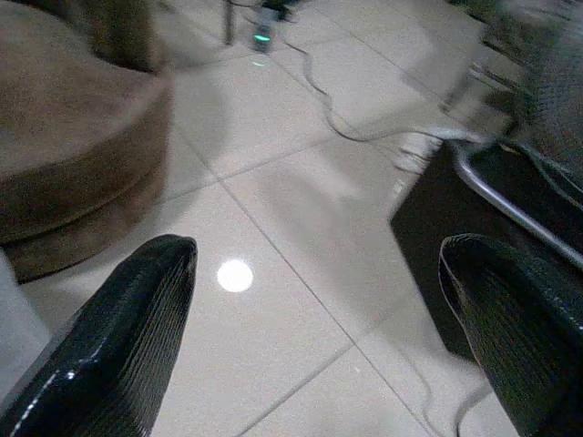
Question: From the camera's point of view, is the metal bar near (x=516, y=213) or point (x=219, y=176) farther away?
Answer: point (x=219, y=176)

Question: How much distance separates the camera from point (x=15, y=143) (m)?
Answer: approx. 0.543 meters

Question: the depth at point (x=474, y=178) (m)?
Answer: approx. 0.735 meters

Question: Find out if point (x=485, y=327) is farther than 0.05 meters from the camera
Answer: yes

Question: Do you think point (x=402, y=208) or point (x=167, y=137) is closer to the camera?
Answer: point (x=167, y=137)

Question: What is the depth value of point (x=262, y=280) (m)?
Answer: approx. 0.907 meters

